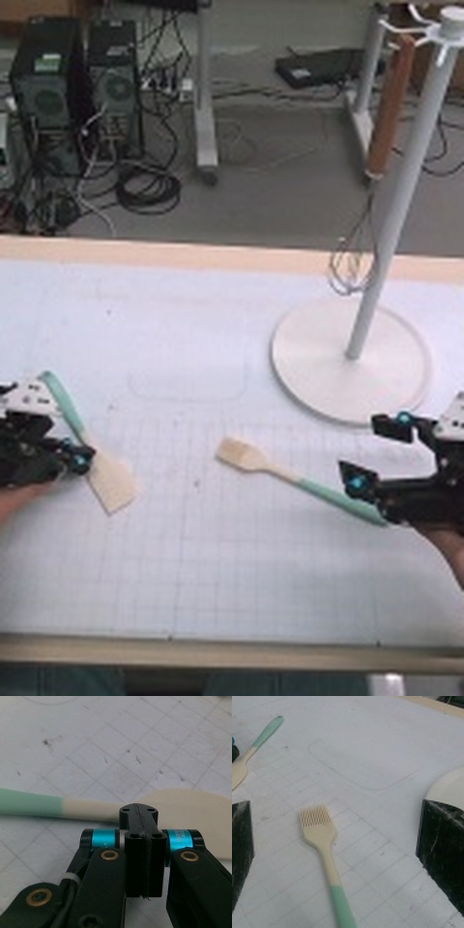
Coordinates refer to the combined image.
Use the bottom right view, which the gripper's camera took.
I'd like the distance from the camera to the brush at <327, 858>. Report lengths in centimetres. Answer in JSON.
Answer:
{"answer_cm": 24.0}
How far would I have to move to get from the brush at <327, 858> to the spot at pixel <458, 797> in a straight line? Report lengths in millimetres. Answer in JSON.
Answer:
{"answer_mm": 149}
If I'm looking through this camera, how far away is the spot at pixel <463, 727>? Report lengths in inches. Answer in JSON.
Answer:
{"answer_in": 16.4}
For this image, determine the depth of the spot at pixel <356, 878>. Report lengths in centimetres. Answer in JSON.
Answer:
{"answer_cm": 23.1}
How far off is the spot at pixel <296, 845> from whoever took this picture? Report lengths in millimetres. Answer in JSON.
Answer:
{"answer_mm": 255}
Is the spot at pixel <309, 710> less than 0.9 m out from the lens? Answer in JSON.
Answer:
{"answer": true}
